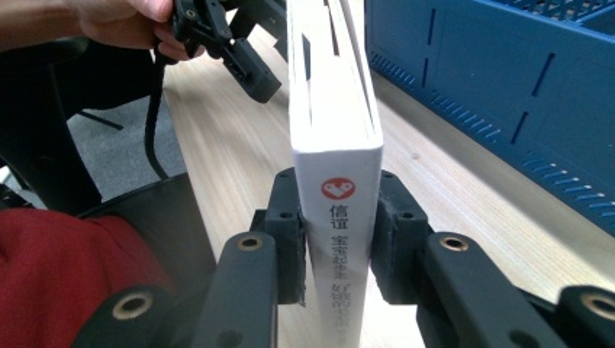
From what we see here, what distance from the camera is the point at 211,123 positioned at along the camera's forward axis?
0.296 m

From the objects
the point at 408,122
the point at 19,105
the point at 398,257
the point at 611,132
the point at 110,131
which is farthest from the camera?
the point at 110,131

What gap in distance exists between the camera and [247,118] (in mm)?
294

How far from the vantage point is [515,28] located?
0.545ft

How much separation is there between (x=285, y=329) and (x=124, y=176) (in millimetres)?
1502

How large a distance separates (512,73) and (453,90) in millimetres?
51

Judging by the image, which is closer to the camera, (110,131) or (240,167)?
(240,167)

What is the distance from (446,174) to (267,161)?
0.433ft

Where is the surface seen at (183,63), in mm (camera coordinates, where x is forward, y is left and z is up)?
(390, 153, 139)

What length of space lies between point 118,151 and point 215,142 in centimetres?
154.1

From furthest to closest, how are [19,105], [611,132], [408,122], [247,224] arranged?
[19,105] → [408,122] → [247,224] → [611,132]

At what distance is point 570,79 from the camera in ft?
0.501

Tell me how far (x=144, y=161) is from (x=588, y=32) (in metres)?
1.596

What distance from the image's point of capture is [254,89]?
0.209 m

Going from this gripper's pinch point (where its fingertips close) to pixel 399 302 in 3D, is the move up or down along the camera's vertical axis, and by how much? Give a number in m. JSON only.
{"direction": "down", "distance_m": 0.025}

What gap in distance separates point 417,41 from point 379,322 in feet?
0.662

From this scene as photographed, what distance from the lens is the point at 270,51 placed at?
0.378 meters

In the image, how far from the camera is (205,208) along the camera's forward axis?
8.95 inches

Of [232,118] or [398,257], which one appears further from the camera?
[232,118]

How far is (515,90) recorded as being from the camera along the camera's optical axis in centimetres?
18.2

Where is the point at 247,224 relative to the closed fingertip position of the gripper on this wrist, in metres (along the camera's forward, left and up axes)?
(0.101, 0.049, -0.025)

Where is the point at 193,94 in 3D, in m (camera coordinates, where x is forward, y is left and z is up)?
(0.336, 0.121, 0.085)

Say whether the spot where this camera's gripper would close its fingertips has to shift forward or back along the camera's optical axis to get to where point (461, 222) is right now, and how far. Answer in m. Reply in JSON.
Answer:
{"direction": "forward", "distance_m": 0.076}

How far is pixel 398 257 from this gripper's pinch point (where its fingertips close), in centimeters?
4.0

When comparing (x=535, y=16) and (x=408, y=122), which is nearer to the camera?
(x=535, y=16)

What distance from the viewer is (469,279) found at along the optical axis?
5.9 centimetres

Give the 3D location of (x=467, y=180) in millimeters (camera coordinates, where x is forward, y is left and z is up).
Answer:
(209, -107, -4)
